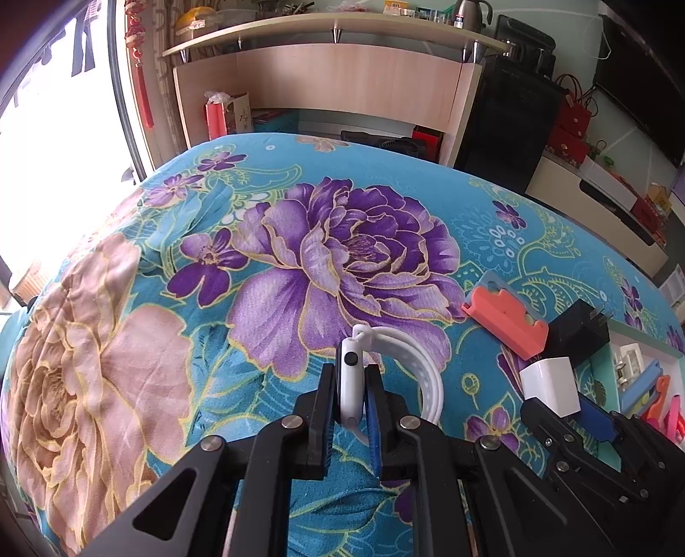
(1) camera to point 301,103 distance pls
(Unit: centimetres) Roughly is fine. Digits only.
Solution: 111
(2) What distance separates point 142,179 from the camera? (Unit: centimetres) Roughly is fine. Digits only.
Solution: 103
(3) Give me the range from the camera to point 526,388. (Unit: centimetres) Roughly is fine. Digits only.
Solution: 14
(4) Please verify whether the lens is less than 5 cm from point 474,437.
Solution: no
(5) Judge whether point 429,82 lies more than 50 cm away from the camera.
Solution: yes
